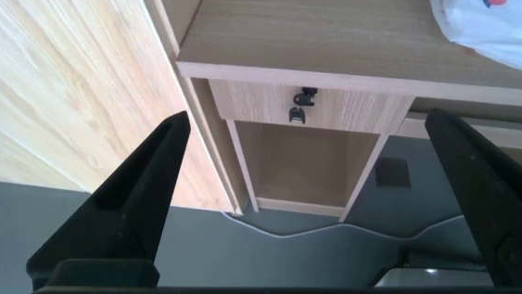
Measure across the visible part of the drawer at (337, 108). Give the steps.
True size ≈ 29.3 cm
Endpoints: (215, 98), (405, 115)
Size in the image = √((405 − 215)² + (115 − 98)²) = 191 px
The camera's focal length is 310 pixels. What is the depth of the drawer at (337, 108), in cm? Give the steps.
Depth = focal length × true size ÷ size in the image = 310 × 29.3 ÷ 191 = 47.6 cm
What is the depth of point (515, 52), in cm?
34.8
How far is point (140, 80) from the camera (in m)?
0.45
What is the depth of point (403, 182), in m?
1.05
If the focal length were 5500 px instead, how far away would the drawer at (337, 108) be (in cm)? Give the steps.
Depth = focal length × true size ÷ size in the image = 5500 × 29.3 ÷ 191 = 843.7 cm
